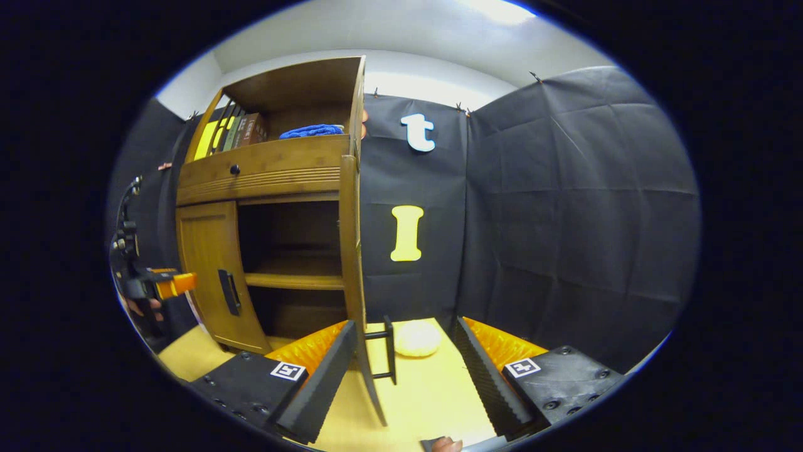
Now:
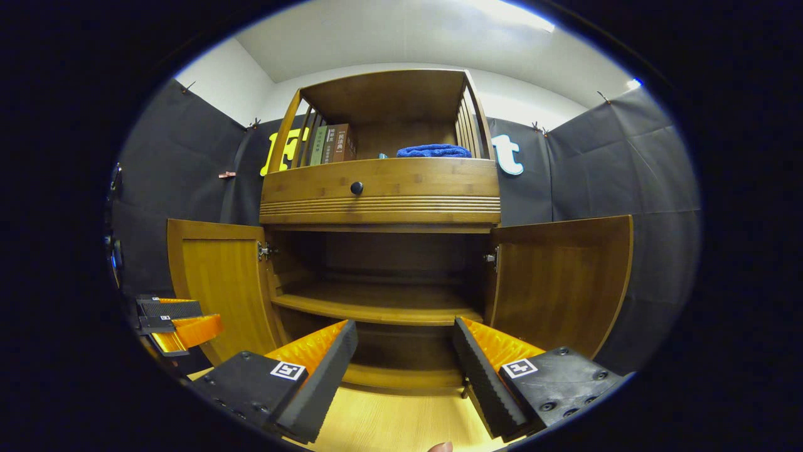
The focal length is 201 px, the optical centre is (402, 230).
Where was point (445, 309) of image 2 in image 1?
[318, 276]
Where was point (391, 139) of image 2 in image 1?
[301, 122]
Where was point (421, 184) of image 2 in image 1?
[282, 161]
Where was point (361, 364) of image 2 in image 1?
[271, 335]
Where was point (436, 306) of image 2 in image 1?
[314, 273]
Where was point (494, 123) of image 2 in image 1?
[412, 103]
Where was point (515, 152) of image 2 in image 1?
[428, 130]
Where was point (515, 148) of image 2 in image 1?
[429, 126]
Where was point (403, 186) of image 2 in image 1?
[268, 164]
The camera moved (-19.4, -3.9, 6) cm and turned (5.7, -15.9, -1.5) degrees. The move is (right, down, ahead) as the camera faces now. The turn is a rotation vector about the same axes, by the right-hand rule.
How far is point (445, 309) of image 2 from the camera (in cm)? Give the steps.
Match in image 1: (318, 276)
Lens distortion: too large to triangulate
Depth by eye: about 45.8 cm
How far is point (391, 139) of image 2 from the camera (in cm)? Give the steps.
Match in image 1: (301, 122)
Lens distortion: too large to triangulate
Depth by eye: about 78.6 cm
